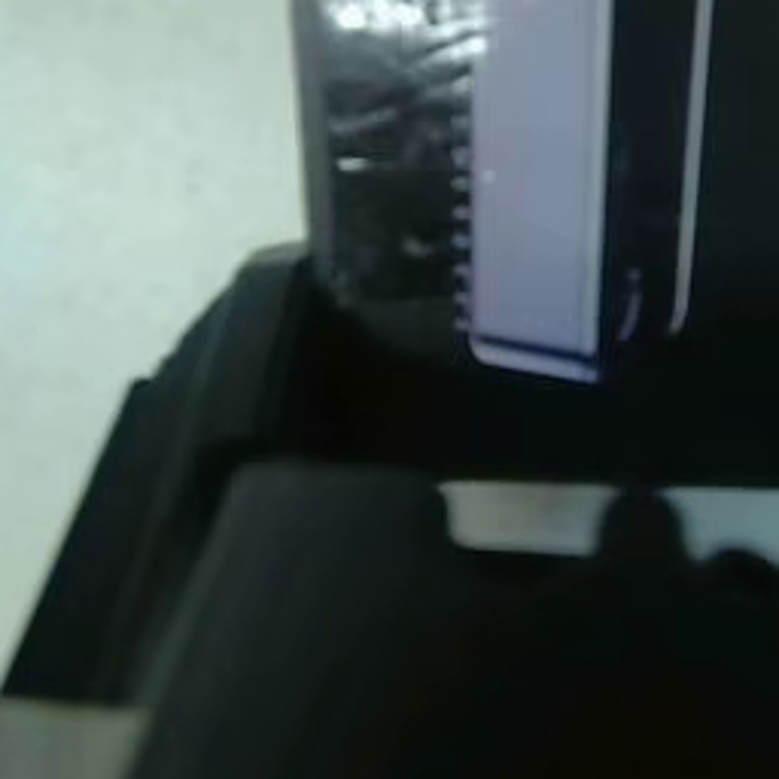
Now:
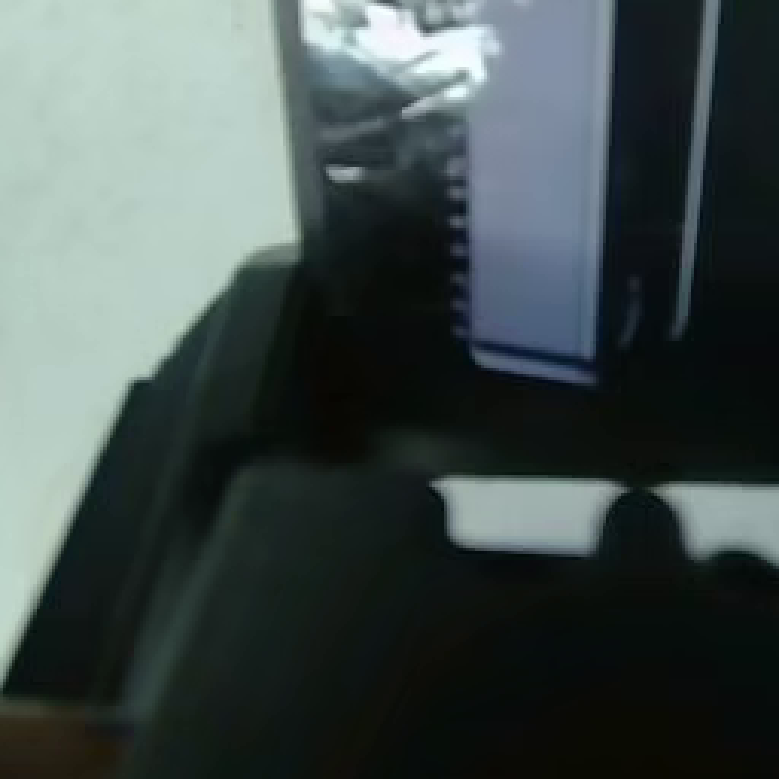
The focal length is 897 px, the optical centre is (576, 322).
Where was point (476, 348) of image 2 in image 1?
moved
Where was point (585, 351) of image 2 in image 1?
moved
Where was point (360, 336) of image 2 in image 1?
moved
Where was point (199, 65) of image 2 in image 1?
[144, 244]
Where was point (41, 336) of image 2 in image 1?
out of view
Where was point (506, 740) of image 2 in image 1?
on the gripper
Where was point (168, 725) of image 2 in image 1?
on the gripper
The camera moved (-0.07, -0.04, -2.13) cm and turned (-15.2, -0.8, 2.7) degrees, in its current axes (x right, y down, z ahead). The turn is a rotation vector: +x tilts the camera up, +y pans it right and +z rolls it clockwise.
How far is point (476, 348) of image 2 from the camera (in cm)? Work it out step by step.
In image 1: it moved, so can't triangulate
Estimated depth ~ 9.6 cm
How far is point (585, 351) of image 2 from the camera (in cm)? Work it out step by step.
In image 1: it moved, so can't triangulate
Estimated depth ~ 9.6 cm
